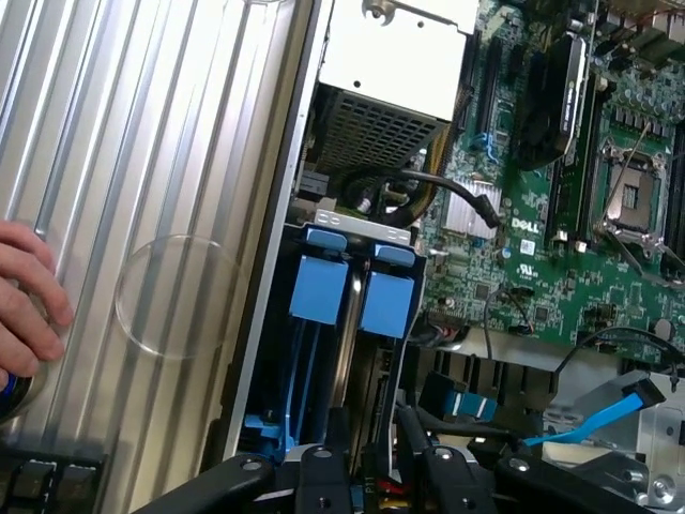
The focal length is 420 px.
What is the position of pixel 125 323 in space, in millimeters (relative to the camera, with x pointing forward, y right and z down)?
(313, -161, 46)

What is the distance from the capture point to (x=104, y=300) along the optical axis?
12.26 inches

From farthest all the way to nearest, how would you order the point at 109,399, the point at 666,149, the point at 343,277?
the point at 666,149 → the point at 109,399 → the point at 343,277

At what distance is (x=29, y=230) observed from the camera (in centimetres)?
28.5

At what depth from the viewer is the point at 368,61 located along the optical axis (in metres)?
0.184

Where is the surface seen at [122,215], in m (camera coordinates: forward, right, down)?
(0.319, -0.167, -0.035)

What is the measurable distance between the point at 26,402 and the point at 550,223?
0.427 m

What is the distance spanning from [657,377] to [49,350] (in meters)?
0.412

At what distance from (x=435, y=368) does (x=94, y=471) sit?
238 mm

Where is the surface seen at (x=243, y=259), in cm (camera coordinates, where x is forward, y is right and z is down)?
(33.6, -7.8, -0.2)

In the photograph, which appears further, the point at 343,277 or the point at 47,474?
the point at 47,474

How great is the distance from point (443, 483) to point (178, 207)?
297 mm

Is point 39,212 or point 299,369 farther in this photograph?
point 39,212

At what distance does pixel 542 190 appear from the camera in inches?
14.54

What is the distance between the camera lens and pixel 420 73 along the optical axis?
189 mm

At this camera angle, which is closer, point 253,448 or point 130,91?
point 253,448

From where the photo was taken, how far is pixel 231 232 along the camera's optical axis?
33.5 centimetres

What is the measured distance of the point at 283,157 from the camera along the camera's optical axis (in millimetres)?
169

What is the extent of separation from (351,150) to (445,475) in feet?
0.634

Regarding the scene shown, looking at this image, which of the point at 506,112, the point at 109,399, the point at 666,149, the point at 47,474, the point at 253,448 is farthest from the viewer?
the point at 666,149

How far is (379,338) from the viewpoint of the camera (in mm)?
191

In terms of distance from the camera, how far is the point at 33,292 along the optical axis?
0.278 meters

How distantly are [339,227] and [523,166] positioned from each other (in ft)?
0.717
